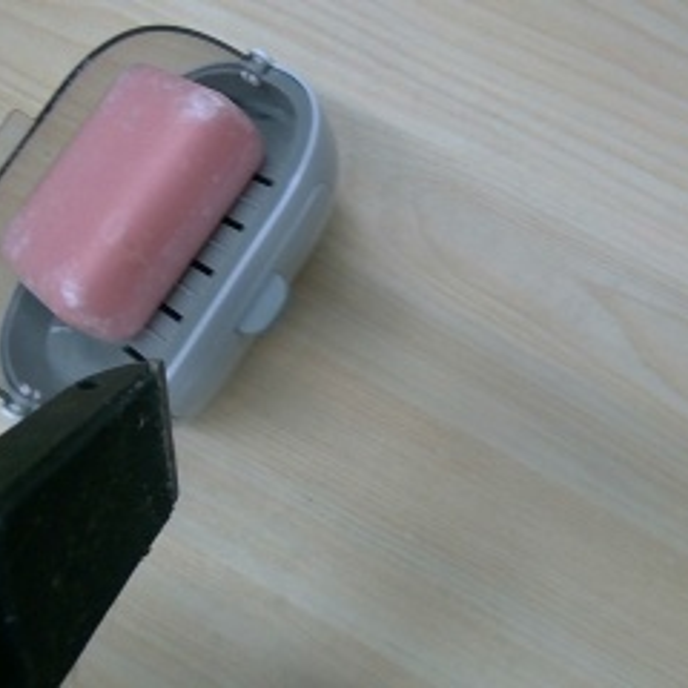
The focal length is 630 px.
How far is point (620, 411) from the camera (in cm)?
22.5
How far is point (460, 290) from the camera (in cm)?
23.1
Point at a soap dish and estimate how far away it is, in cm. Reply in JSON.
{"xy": [15, 348], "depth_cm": 19.0}
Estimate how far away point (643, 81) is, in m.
0.241
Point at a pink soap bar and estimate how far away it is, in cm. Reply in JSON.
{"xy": [147, 179], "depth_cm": 17.5}
